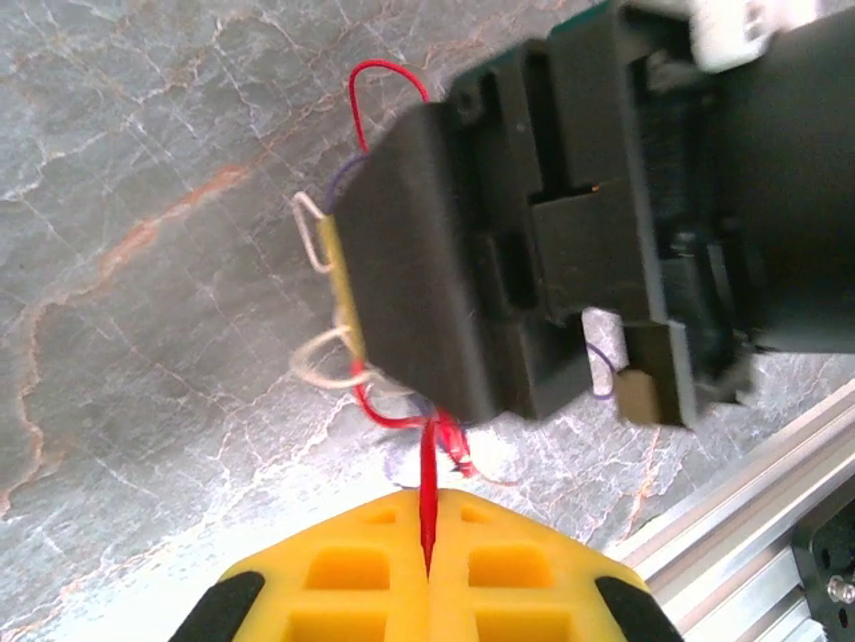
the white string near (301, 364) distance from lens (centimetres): 17.7
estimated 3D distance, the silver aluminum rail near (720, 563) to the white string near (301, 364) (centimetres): 22.1
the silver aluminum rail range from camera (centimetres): 24.8
